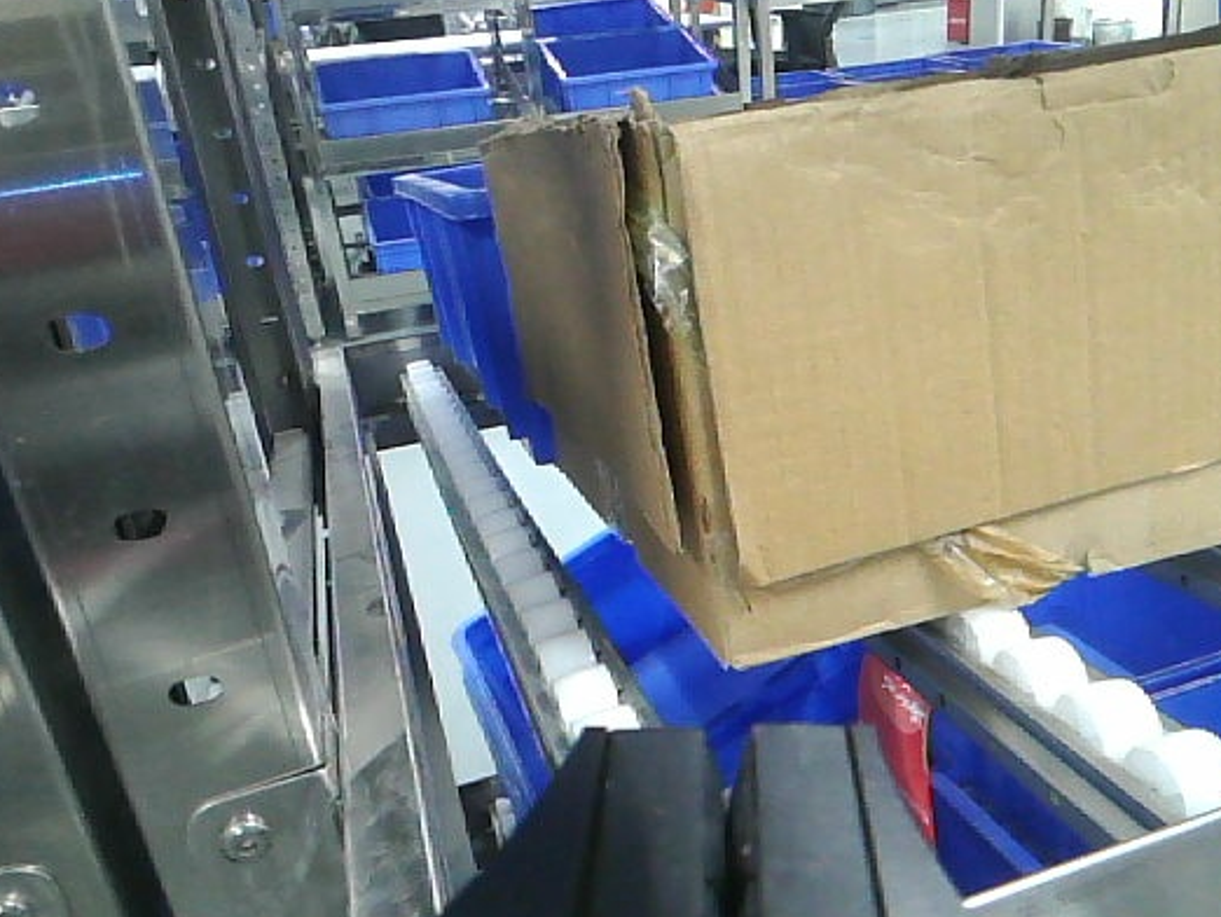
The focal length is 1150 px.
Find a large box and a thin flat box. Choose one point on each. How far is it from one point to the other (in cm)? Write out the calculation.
Large box: at (1037, 293), depth ≈ 40.5 cm
Thin flat box: at (1063, 571), depth ≈ 43.8 cm
Difference in the image plane ≈ 10.2 cm
Depth difference = 43.8 - 40.5 = 3.3 cm
Straight-line distance = √(difference in the image plane² + depth difference²) = √(10.2² + 3.3²) = 10.7 cm
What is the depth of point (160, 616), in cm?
28.8
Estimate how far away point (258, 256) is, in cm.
87.9
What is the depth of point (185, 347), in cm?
26.6
